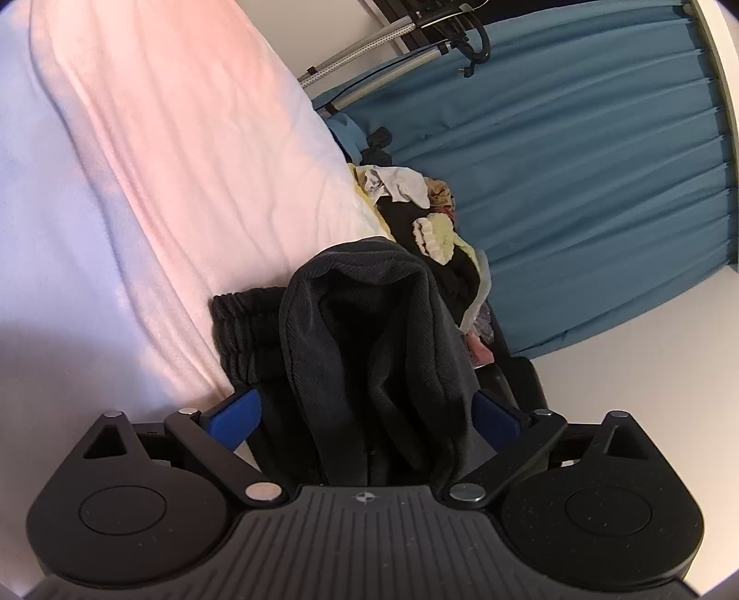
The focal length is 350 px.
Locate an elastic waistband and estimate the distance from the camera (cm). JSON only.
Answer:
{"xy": [240, 322], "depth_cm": 15.6}

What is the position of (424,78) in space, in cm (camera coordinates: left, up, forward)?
(-22.7, 88.0, 109.2)

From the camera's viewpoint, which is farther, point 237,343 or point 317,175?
point 317,175

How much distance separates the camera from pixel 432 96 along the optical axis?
1.14m

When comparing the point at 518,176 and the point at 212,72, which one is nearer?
the point at 212,72

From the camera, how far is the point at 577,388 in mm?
1556

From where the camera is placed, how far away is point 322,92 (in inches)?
40.30

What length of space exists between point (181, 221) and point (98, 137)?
2.76 inches

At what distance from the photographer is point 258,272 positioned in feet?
0.70

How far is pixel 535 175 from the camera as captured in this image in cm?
128.3

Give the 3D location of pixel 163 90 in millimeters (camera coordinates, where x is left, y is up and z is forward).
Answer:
(136, 149, 171)

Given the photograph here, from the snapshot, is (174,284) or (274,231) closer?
(174,284)

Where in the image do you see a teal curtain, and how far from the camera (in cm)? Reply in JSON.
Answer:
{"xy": [577, 175], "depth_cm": 123.5}

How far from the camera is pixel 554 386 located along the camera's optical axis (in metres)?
1.66

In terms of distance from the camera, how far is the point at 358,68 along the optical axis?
104.7cm

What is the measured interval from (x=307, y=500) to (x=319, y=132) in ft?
1.29

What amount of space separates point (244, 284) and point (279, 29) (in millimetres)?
1455

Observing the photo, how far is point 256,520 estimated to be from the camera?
5.3 cm

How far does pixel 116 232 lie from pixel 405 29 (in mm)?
1071

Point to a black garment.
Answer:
[369, 342]
